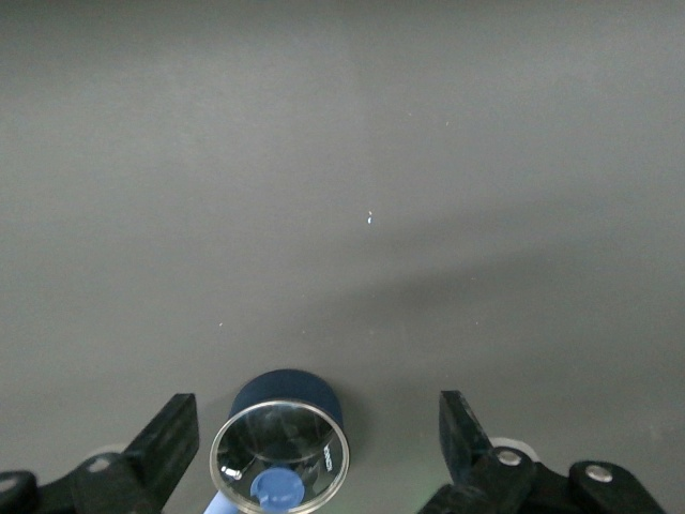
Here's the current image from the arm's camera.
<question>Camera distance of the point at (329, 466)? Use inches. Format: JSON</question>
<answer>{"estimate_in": 20.6}</answer>
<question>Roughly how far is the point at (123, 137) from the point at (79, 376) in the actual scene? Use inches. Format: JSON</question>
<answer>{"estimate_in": 12.7}</answer>
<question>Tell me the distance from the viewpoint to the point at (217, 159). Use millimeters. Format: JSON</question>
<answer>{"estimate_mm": 493}</answer>
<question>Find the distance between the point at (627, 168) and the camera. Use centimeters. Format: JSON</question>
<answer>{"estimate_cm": 52.9}</answer>
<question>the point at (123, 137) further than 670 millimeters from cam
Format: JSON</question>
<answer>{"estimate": false}</answer>
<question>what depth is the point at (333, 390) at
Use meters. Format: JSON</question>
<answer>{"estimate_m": 0.582}</answer>
